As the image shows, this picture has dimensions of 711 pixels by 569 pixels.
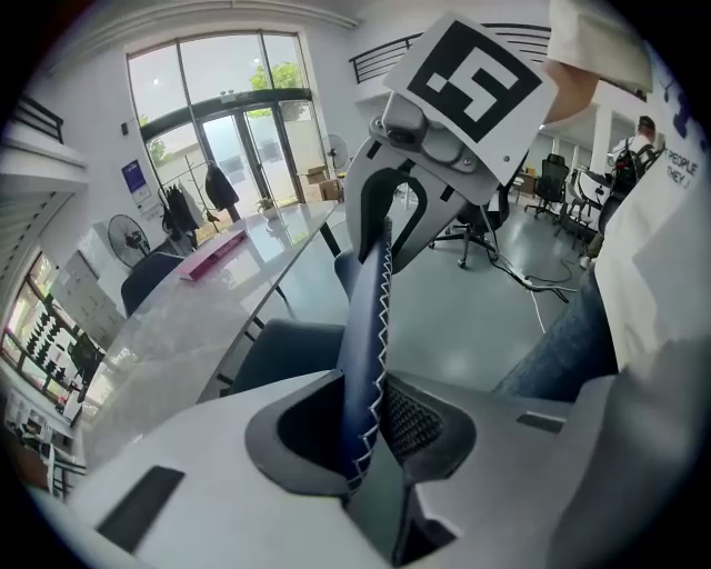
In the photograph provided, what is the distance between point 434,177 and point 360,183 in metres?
0.063

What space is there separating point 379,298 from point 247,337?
1369 millimetres

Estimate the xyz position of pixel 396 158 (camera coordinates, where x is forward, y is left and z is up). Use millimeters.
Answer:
(112, -33, 105)

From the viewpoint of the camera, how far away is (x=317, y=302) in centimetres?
133.4

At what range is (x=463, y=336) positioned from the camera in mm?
926

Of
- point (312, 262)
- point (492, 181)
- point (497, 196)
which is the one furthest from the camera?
point (312, 262)

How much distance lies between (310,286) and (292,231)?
1.054 metres

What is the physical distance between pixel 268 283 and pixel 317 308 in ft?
3.332

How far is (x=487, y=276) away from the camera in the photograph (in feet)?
4.040

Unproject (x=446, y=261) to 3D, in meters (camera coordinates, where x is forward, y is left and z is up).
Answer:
(1.453, -0.857, 0.262)

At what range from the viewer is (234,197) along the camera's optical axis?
90.13 inches

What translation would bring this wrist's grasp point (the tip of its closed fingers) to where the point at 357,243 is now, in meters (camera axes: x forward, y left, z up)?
(0.055, 0.006, 0.099)

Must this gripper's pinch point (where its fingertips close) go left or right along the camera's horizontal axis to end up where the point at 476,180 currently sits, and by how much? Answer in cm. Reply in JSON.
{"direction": "right", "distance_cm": 8.2}

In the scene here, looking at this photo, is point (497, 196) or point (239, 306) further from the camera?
point (497, 196)

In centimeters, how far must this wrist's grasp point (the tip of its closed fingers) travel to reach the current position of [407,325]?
103.1

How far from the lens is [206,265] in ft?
1.338

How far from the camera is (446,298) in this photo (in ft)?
3.796

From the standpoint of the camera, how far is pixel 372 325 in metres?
0.104

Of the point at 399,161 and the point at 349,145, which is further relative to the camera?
the point at 349,145

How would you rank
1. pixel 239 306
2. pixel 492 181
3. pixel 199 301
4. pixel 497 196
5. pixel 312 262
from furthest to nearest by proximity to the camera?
pixel 312 262
pixel 497 196
pixel 199 301
pixel 239 306
pixel 492 181

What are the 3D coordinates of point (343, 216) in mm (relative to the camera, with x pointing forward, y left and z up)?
(2762, 189, 1273)

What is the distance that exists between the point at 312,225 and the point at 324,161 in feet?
14.554

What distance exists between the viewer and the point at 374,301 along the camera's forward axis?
0.114 m

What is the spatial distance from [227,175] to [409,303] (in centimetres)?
391.0

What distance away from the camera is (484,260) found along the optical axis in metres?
1.370

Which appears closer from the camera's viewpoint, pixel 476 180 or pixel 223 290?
pixel 476 180

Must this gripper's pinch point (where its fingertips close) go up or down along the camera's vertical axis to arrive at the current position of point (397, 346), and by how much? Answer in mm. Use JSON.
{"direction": "down", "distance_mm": 291}
